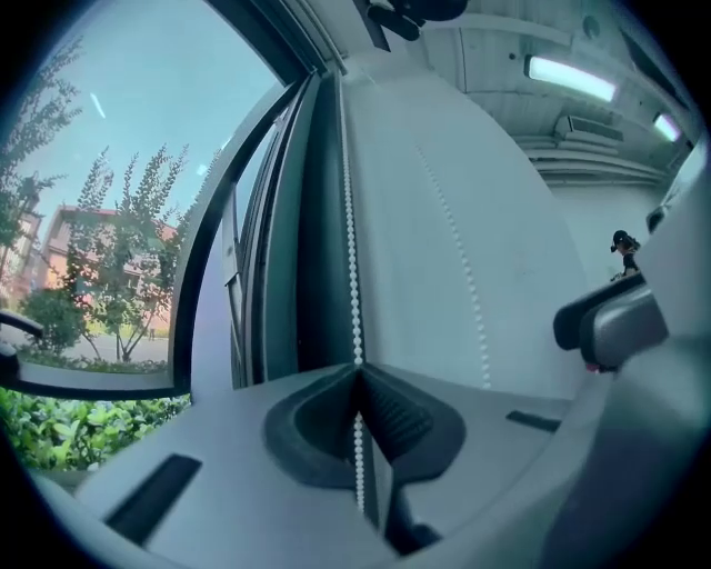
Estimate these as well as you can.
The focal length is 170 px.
depth reading for the spot at (390, 236): 170 millimetres.
farther one between the spot at (400, 209) and the spot at (286, 339): The spot at (400, 209).
viewer distance to the spot at (377, 371): 95 millimetres.
depth to the spot at (407, 291): 153 millimetres.
the spot at (438, 231) depth (from camera): 152 millimetres.
the spot at (353, 367) depth estimate: 101 millimetres.
